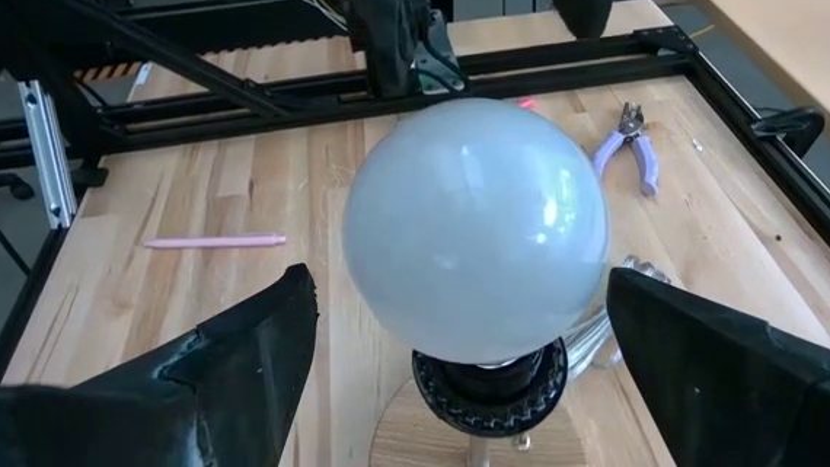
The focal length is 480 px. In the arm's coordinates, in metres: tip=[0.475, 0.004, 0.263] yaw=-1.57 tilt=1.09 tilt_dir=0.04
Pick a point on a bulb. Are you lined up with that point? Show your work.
Bulb: at (475, 227)
Where the gripper would land, going straight down: (466, 287)
Gap right in the image: about 0.001 m
Gap up in the image: about -0.001 m
Image right, in the arm's axes = (cos(yaw), sin(yaw)) = (cos(-1.57), sin(-1.57)) = (0.001, -1.000)
Image up, in the arm's axes = (-sin(yaw), cos(yaw)) = (1.000, 0.001)
Move = gap right * image right + gap up * image up = 0.001 * (0.001, -1.000) + (-0.001) * (1.000, 0.001) = (-0.001, -0.001) m
New position = tip + move = (0.475, 0.004) + (-0.001, -0.001) = (0.474, 0.003) m
Length of the move = sqrt((-0.001)^2 + (-0.001)^2) = 0.001 m
Lined up (within 0.02 m)? 0.001 < 0.02, so yes
